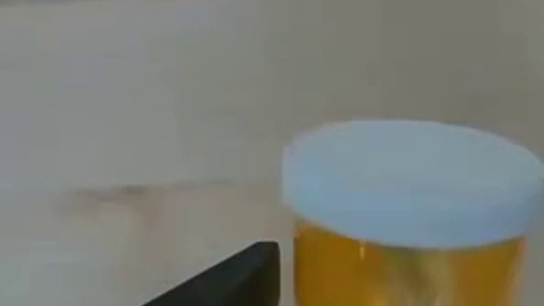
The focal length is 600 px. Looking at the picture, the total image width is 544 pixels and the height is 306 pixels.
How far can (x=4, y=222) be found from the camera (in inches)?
5.93

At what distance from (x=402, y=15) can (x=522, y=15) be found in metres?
0.024

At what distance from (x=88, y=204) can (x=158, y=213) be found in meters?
0.016

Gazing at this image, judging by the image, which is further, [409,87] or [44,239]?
[44,239]

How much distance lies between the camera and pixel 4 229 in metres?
0.151

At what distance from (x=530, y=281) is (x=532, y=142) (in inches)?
1.27

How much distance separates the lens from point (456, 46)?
117mm

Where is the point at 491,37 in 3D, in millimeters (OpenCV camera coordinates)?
(44, -23, 115)

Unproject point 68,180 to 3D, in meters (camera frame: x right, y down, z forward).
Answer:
(-0.045, 0.006, 0.144)

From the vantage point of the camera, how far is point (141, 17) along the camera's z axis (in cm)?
13.1

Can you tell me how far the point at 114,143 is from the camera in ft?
0.457

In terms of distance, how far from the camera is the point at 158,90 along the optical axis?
0.134 m

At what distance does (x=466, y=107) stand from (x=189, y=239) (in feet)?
0.226

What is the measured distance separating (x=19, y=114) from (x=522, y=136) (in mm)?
110

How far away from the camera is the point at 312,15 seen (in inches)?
4.81

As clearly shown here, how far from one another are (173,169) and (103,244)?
2.6 cm

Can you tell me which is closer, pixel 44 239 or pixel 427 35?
pixel 427 35

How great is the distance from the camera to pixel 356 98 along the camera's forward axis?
0.124 metres

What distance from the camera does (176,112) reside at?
134 mm

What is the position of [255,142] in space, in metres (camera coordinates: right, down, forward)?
(-0.003, -0.002, 0.132)
